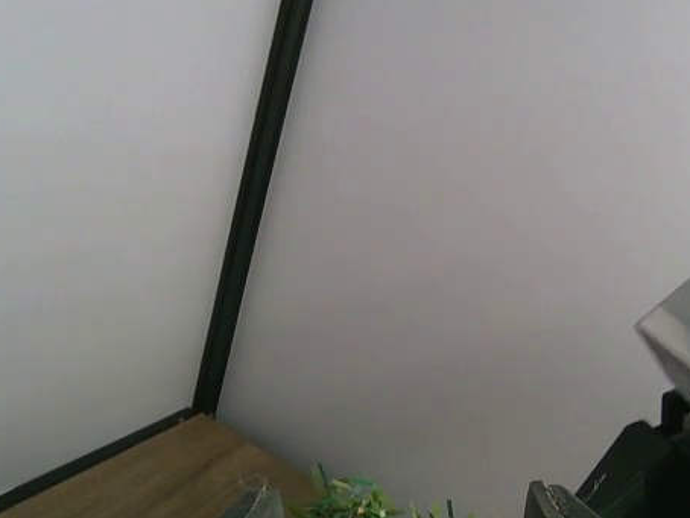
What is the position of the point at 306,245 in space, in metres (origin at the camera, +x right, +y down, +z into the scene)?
(-0.054, -0.019, 0.864)

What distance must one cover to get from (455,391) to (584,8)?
0.479m

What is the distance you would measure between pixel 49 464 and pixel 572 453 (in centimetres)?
65.0

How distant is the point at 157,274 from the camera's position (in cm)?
79.6

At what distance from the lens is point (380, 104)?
779 millimetres

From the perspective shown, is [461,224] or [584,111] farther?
[461,224]

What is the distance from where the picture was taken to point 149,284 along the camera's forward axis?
0.790 metres

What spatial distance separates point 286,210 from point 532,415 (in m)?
0.442

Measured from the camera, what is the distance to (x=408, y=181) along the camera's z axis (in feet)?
2.534

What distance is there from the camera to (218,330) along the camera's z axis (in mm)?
933

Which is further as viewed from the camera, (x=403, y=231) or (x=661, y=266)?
(x=403, y=231)

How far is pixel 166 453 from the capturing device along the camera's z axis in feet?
2.669

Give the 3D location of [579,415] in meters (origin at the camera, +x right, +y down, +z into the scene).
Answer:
(0.286, 0.190, 0.690)

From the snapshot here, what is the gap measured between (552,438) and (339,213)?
1.337ft

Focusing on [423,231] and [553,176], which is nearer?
[553,176]

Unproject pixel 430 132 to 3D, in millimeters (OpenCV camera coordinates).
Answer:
(108, -156, 748)

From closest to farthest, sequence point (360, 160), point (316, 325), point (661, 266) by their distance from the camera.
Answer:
point (661, 266) → point (360, 160) → point (316, 325)

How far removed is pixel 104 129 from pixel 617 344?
610 mm

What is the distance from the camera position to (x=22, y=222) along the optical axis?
0.610 meters

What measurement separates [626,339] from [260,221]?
0.530 meters

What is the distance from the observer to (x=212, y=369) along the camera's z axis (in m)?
0.951

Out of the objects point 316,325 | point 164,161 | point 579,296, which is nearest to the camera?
point 579,296

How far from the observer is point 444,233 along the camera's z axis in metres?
0.754
